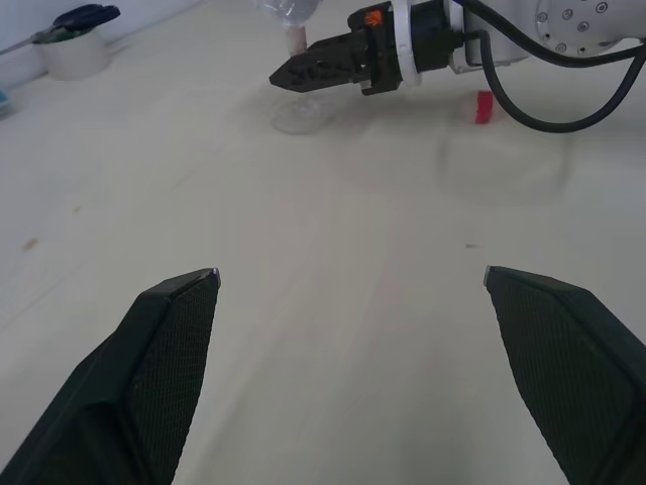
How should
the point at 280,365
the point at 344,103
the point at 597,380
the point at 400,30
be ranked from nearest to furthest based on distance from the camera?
the point at 597,380 → the point at 280,365 → the point at 400,30 → the point at 344,103

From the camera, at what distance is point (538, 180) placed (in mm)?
261

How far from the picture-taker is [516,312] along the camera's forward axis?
0.088 m

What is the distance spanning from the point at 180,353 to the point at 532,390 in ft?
0.230

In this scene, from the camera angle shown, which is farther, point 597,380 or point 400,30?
point 400,30

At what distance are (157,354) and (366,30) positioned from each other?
279 millimetres

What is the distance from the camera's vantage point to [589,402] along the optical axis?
6.5 centimetres

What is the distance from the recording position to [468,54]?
27.7cm

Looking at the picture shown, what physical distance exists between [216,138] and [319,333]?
0.228 m

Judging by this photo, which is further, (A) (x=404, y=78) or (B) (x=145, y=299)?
(A) (x=404, y=78)

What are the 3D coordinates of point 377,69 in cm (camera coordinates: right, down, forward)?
(3.8, -12.7, 29.5)

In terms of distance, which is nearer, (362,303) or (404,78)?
(362,303)

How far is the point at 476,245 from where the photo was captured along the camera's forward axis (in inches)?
9.00

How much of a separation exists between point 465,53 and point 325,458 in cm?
26.5

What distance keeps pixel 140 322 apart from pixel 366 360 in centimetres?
13.0

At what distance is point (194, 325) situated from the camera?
0.085 m

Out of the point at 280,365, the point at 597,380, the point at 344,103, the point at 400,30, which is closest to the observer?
the point at 597,380

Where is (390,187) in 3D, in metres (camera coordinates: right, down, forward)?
(0.044, -0.038, 0.275)

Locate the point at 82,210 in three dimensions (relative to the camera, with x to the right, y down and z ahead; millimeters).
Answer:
(-182, -24, 300)

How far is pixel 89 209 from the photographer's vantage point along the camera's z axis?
0.301 metres

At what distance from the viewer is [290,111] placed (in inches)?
14.77

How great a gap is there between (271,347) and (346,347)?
3.7 centimetres

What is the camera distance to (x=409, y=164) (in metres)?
0.291
